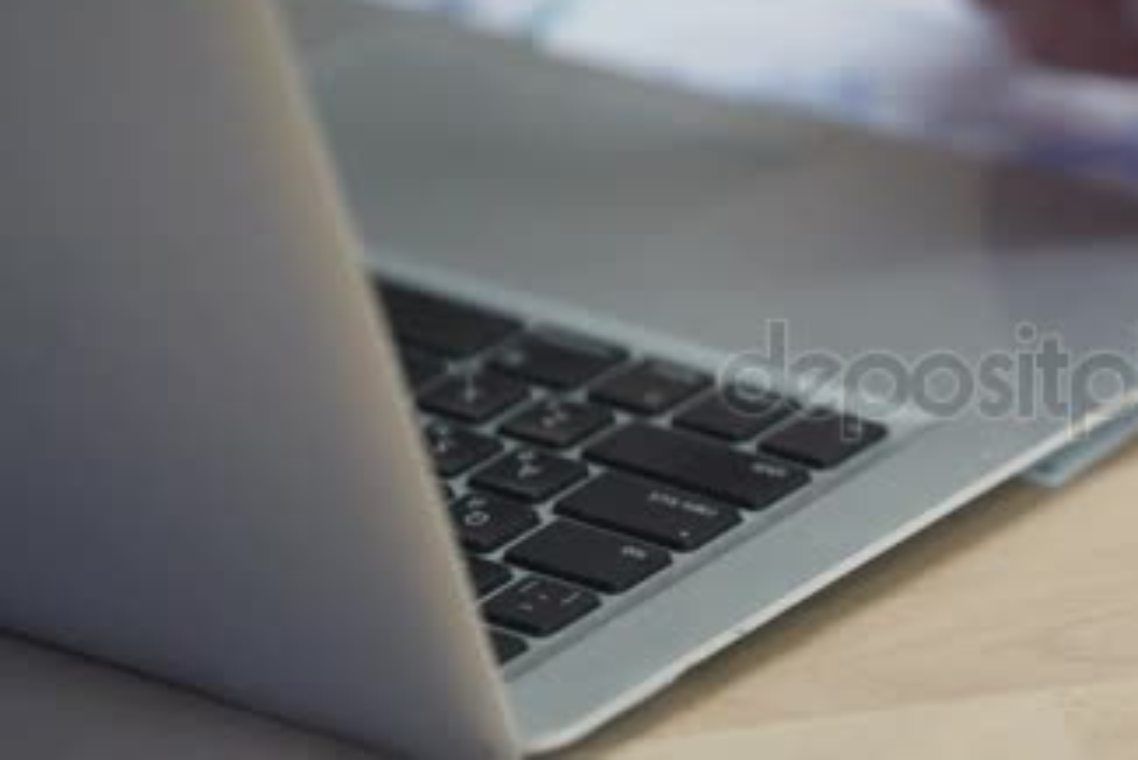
What is the distance between the camera and the key on keyboard at (698, 467)? Use cm. Round it. 71 centimeters
Distance between the key on keyboard at (698, 467) and the laptop keyboard at (593, 457) please
Use cm. Round it. 2 centimeters
Camera distance of the laptop keyboard at (593, 457)? Use cm. Round it. 72 centimeters
